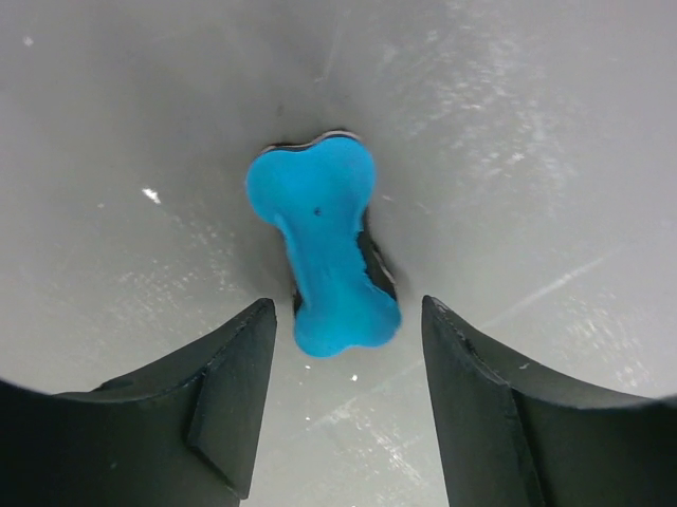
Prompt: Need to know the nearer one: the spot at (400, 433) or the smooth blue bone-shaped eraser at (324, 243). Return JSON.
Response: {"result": "smooth blue bone-shaped eraser at (324, 243)"}

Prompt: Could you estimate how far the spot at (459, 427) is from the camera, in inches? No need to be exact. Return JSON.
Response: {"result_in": 4}

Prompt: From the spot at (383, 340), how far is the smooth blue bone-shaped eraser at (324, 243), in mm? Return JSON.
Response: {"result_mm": 43}

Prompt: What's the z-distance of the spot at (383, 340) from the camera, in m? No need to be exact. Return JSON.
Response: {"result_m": 0.14}

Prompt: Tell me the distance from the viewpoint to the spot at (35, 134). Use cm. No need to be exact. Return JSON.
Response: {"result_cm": 13}

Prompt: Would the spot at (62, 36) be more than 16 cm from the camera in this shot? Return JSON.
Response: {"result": false}

